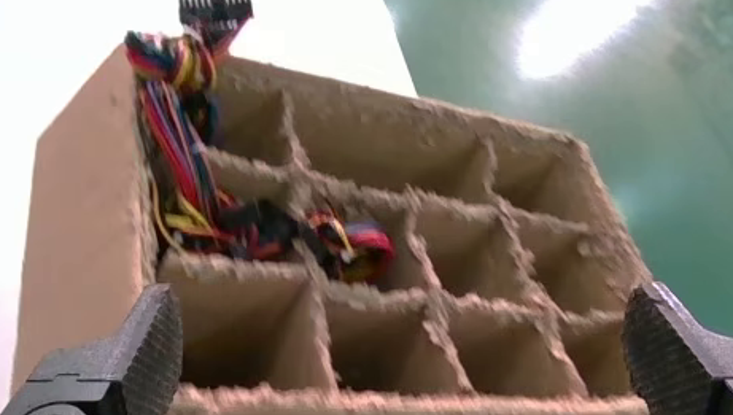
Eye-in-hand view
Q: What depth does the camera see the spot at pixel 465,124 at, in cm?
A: 58.2 centimeters
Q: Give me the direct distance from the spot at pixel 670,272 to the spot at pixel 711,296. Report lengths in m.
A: 0.193 meters
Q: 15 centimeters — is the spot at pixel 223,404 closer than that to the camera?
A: no
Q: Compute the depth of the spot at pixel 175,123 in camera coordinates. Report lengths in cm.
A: 41.4 centimeters
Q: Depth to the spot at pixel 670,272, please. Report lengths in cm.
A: 243.7 centimeters
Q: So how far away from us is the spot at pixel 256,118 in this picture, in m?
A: 0.523 meters
